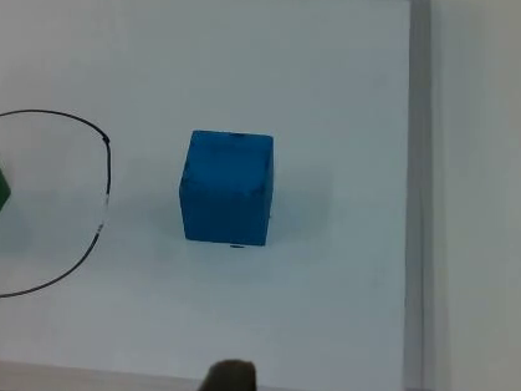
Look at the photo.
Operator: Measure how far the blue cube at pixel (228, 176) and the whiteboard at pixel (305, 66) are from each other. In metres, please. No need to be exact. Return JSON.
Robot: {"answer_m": 0.17}
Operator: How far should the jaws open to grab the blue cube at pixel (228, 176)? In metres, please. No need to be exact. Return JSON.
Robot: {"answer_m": 0.05}
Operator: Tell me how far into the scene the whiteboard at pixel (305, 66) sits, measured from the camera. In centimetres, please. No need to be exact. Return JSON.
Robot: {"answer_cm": 57}
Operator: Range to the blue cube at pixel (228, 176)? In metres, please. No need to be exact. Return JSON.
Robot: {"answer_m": 0.43}
